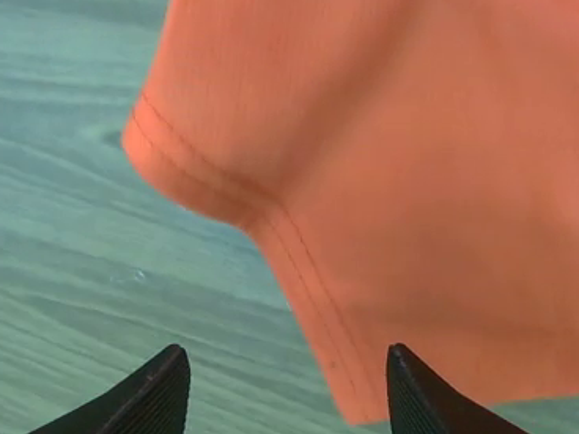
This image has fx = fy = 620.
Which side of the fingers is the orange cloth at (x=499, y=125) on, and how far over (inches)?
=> 2.0 in to the right
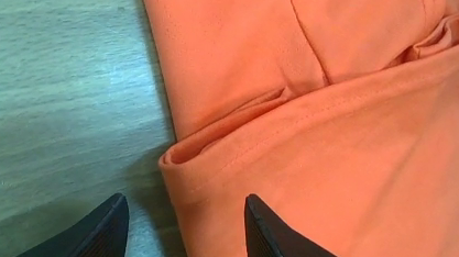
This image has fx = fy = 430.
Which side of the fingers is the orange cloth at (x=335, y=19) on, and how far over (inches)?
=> 2.8 in to the right
